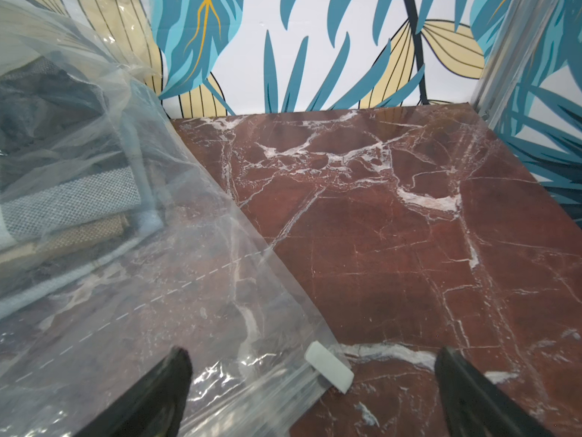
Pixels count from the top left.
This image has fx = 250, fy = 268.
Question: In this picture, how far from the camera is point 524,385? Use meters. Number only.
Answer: 0.152

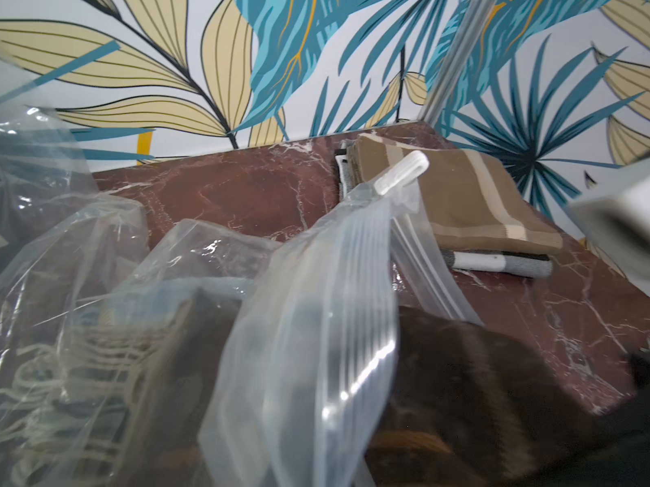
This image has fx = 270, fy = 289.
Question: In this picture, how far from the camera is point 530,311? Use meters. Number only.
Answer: 0.409

